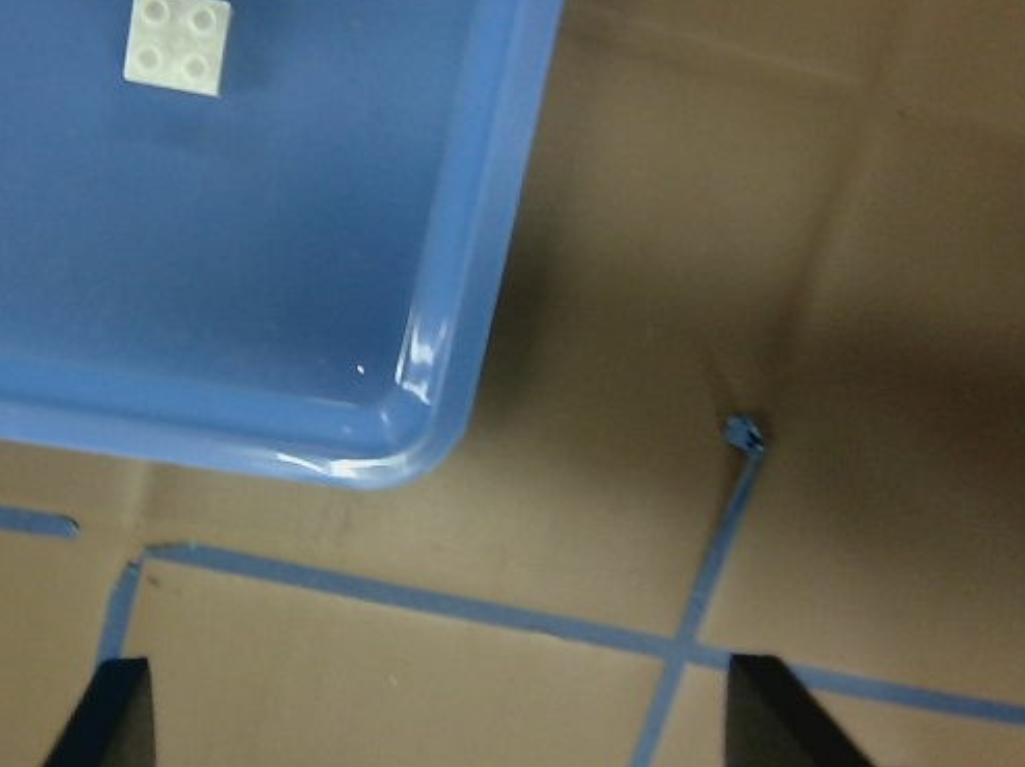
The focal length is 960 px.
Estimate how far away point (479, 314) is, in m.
0.363
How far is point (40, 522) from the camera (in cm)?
41.5
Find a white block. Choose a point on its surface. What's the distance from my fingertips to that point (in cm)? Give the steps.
Where the fingertips would meet: at (443, 671), depth ≈ 16.0 cm
White block: at (177, 30), depth ≈ 35.9 cm
Ahead = object depth - fingertip depth = 35.9 - 16.0 = 19.9 cm
Right of the fingertips ≈ -8.5 cm
Down from the fingertips ≈ -16.7 cm
Total distance = √(ahead² + right² + down²) = √(19.9² + (-8.5)² + (-16.7)²) = 27.3 cm
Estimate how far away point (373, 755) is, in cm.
45.7
